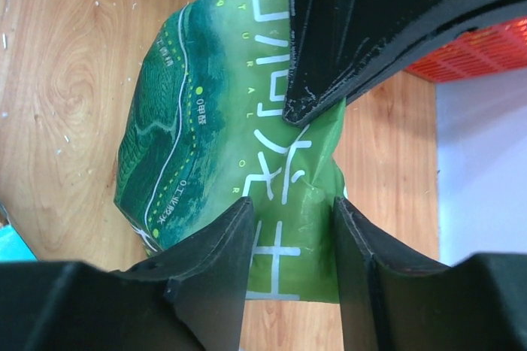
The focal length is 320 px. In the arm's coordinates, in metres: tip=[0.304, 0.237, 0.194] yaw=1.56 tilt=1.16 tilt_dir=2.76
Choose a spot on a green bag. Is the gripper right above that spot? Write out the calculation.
Green bag: at (211, 149)
Going straight down, the gripper lands at: (290, 206)
Error right in the picture ≈ -0.020 m
Error up in the picture ≈ 0.031 m
Picture right, in the arm's axes = (cos(yaw), sin(yaw)) = (cos(1.56), sin(1.56)) = (0.011, 1.000)
Picture up, in the arm's axes = (-sin(yaw), cos(yaw)) = (-1.000, 0.011)
Move = error right × picture right + error up × picture up = -0.020 × (0.011, 1.000) + 0.031 × (-1.000, 0.011) = (-0.031, -0.020) m
New position = tip + move = (0.304, 0.237) + (-0.031, -0.020) = (0.273, 0.217) m
Length of the move = √((-0.031)² + (-0.020)²) = 0.037 m
Lined up (within 0.02 m)? 0.037 ≥ 0.02, so no
